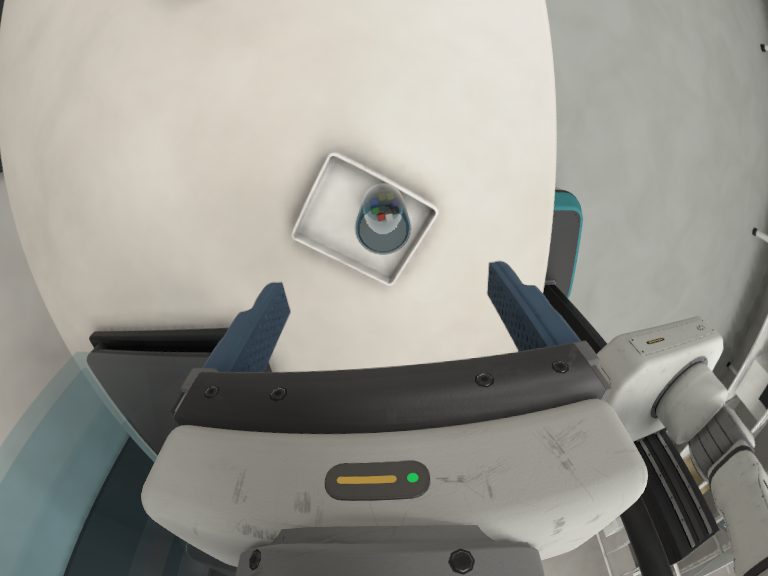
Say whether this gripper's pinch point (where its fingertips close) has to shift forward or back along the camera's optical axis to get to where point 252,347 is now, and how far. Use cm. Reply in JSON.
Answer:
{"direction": "back", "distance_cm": 4.6}

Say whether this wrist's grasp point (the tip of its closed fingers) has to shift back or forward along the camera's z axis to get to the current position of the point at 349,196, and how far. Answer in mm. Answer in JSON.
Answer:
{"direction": "forward", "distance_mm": 236}

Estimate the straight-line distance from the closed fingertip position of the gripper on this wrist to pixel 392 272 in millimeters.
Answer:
289

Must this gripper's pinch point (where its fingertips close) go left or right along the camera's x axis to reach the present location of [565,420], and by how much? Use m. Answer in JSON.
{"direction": "right", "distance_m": 0.037}

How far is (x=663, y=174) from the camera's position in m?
1.11

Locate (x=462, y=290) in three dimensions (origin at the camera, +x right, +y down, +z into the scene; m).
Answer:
(0.123, 0.004, 0.472)

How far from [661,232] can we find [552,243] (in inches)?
40.06

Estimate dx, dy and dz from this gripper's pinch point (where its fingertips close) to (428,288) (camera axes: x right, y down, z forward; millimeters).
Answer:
(67, 1, 307)

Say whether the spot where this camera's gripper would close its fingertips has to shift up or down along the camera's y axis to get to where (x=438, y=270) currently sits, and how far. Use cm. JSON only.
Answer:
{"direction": "up", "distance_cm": 2.6}

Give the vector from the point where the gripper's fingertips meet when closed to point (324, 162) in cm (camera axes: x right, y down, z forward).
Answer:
(-7.5, -15.6, 19.4)

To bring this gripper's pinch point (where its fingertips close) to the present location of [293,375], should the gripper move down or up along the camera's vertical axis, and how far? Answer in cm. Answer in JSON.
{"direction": "down", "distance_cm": 2.3}

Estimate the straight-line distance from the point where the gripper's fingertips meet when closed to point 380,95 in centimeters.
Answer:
30.0

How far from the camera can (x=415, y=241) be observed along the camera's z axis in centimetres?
41.8

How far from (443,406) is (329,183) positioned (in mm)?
376

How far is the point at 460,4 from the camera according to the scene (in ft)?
0.89

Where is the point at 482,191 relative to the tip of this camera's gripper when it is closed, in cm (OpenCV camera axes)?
(13.5, -13.3, 23.5)

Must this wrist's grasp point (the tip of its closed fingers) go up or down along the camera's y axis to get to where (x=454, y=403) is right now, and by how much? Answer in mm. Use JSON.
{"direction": "down", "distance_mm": 26}

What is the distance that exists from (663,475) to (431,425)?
747 millimetres

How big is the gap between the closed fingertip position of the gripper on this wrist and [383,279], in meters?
0.28

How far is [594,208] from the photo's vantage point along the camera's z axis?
1229 mm
